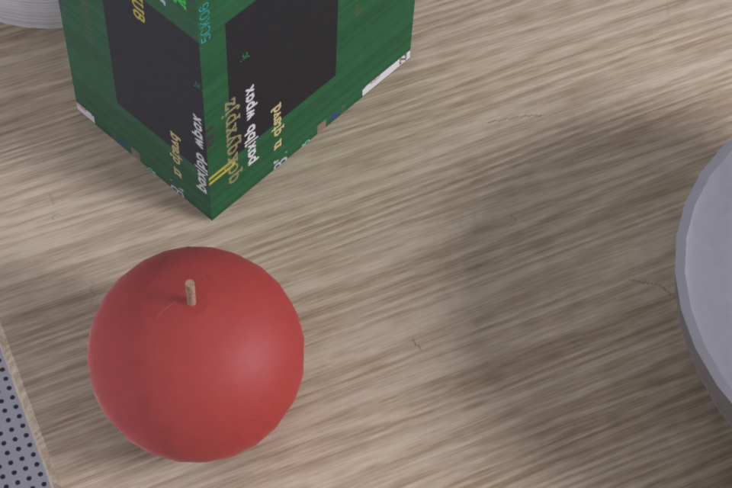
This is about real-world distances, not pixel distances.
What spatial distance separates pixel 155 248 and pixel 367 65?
0.098m

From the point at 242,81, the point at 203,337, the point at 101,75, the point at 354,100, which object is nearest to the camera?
the point at 203,337

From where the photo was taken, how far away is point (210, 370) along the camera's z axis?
0.450 metres

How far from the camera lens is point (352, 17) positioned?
0.530m

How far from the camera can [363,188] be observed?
21.75 inches

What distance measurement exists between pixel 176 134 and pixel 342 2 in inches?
2.67

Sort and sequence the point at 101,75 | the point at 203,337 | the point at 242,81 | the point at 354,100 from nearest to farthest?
the point at 203,337 < the point at 242,81 < the point at 101,75 < the point at 354,100

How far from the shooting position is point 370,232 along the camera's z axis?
543 mm

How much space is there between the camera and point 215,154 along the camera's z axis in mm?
515

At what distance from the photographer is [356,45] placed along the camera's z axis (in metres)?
0.545

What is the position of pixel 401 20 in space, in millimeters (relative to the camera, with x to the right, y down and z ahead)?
(12, -77, 560)

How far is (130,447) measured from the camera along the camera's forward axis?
49.6 centimetres

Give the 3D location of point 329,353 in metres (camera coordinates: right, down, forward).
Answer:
(-0.012, 0.035, 0.516)

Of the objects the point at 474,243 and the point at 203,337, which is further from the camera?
the point at 474,243

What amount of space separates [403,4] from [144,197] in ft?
0.361

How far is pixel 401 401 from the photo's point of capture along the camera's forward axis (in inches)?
20.00

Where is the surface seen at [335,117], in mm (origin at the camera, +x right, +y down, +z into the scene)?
(-11, -44, 566)

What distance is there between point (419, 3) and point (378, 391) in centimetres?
16.3

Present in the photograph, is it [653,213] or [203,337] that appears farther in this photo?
[653,213]

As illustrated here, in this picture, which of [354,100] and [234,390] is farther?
[354,100]

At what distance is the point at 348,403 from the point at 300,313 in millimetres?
36

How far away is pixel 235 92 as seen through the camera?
0.501 metres

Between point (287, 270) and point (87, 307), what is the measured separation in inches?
2.59
